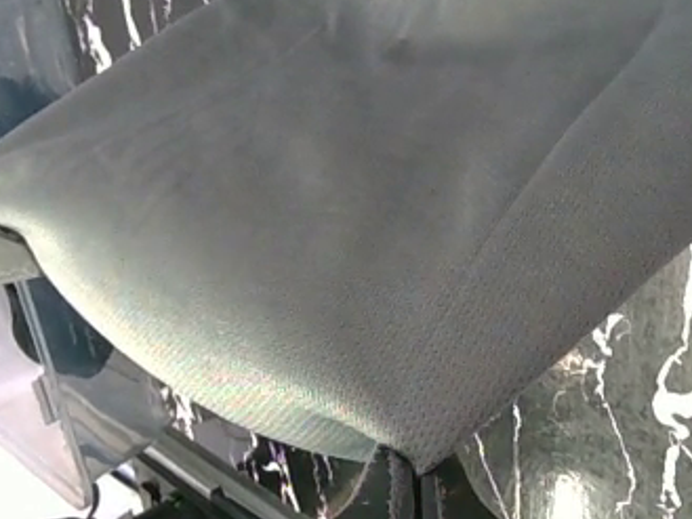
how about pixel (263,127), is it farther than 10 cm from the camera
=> yes
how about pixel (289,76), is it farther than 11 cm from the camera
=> yes
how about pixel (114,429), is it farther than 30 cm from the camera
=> yes
